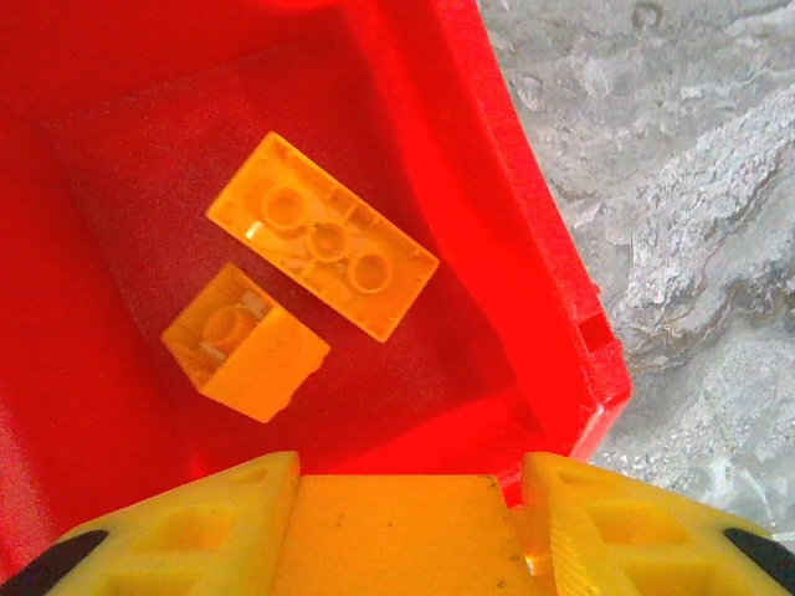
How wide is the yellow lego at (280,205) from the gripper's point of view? 3.1 centimetres
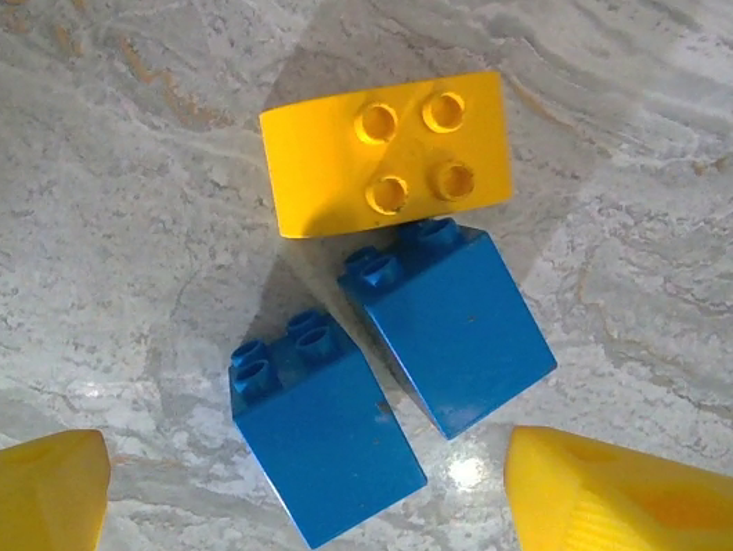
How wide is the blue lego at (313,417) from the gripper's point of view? 3.1 centimetres
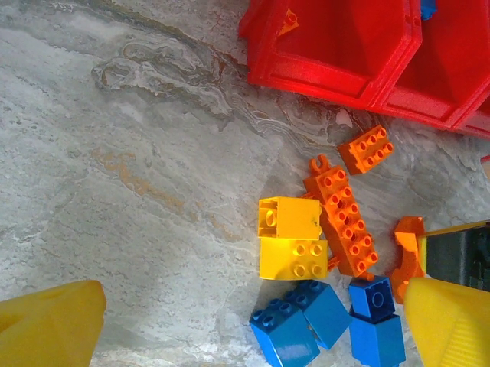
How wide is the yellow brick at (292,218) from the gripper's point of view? 3.1 centimetres
